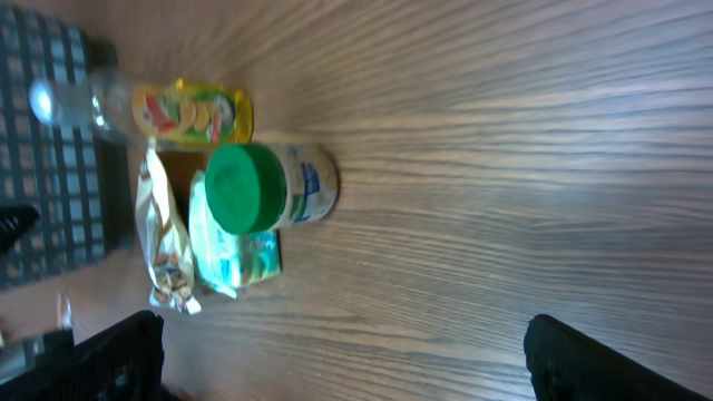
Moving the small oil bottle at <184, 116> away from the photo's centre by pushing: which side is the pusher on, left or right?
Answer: Right.
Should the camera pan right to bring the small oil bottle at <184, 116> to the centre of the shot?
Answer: No.
